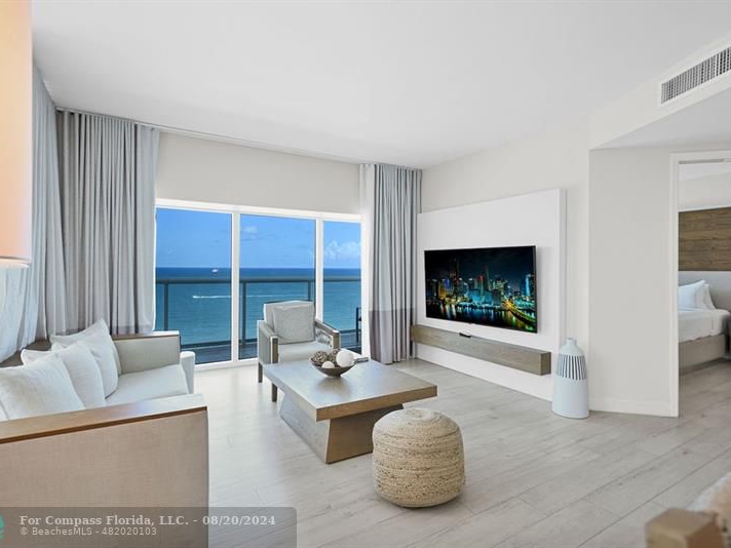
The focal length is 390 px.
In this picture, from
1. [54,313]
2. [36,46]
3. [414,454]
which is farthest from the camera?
[54,313]

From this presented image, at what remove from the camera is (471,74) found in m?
2.80

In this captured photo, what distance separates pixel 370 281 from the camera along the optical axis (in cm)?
513

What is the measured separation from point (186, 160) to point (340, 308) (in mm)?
2844

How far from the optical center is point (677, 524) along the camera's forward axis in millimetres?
474

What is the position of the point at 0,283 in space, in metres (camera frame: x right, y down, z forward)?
(-2.09, 0.06, 2.29)

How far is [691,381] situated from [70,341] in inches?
239

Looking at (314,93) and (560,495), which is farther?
(314,93)

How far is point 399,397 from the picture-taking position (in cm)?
264

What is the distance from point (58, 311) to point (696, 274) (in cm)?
842

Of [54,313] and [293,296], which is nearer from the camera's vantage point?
[54,313]

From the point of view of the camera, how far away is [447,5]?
2087 millimetres

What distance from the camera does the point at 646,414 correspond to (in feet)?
10.9

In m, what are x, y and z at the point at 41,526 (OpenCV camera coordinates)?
(-1.08, 0.84, 1.33)

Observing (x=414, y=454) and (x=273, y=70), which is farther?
(x=273, y=70)

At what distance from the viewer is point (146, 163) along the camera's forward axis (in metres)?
3.92

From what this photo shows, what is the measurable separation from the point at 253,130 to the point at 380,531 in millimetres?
3655

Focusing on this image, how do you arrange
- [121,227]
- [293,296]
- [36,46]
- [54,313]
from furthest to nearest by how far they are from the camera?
[293,296] → [121,227] → [54,313] → [36,46]

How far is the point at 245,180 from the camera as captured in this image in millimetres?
4558

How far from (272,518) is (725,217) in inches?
277

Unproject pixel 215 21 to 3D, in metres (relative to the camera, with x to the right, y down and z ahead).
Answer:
(-0.85, -1.44, 2.25)

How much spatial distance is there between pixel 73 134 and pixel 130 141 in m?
0.44

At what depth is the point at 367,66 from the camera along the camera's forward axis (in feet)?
8.87
